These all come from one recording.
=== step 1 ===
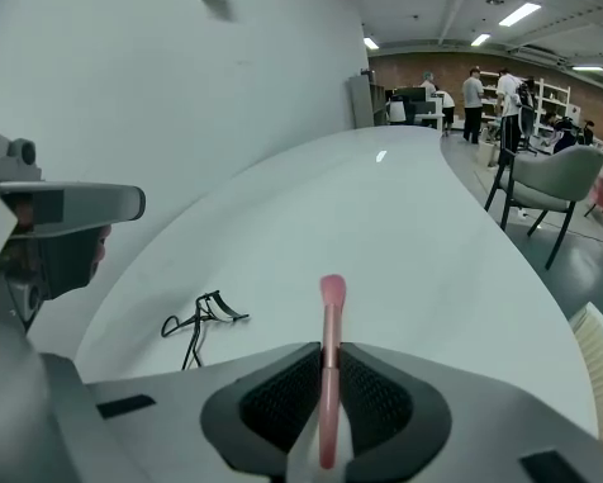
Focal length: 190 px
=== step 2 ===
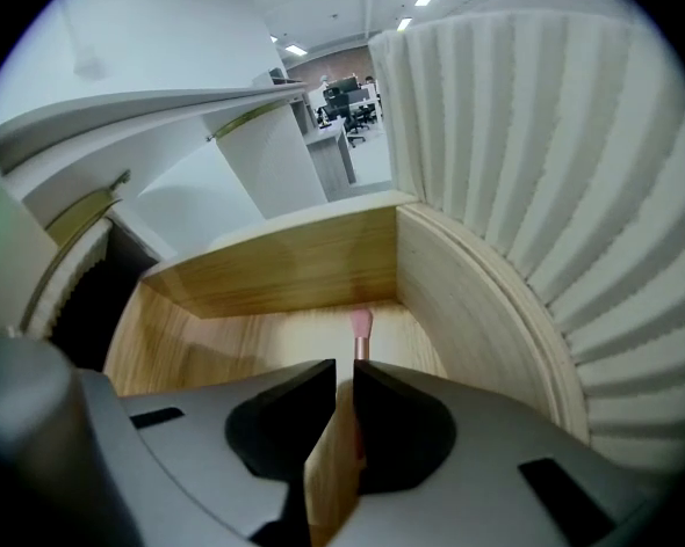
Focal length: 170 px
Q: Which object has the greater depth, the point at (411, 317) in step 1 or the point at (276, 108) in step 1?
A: the point at (276, 108) in step 1
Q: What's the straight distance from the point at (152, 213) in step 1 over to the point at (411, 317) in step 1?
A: 19.5 in or so.
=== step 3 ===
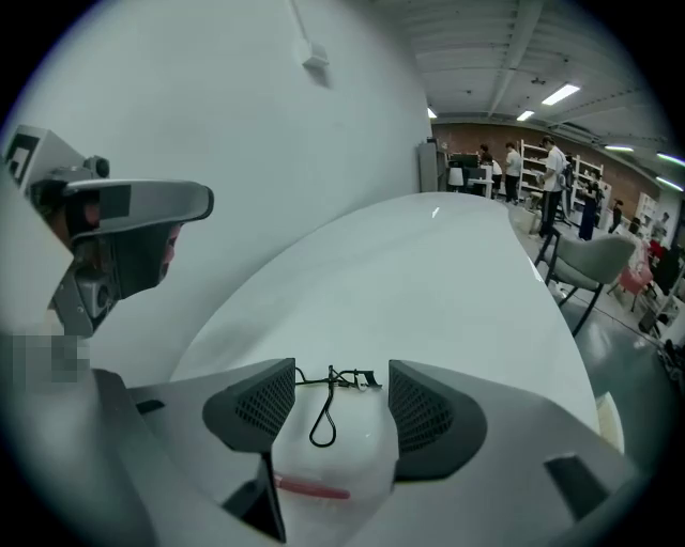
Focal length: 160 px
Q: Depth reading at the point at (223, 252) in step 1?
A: It's about 9.5 in away.
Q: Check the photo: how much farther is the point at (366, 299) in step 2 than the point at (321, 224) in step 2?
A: 2.3 in behind.
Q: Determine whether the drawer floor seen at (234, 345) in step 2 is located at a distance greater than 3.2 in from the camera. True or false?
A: True.
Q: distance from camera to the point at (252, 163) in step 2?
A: 18.9 in.
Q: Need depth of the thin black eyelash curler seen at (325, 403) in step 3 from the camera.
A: Approximately 5.2 in.
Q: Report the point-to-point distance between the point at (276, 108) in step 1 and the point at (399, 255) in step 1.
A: Best guess: 28.7 in.
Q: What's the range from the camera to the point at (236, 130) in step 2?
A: 15.4 in.
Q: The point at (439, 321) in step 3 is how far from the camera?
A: The point at (439, 321) in step 3 sits about 6.9 in away.
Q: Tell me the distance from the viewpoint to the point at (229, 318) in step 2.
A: 7.7 in from the camera.
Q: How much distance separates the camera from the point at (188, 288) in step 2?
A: Somewhere near 5.8 in.
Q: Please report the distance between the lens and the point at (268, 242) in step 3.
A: The depth is 15.7 in.
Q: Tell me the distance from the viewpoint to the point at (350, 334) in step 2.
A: Looks like 5.7 in.
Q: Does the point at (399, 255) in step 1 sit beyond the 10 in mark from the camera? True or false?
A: False.
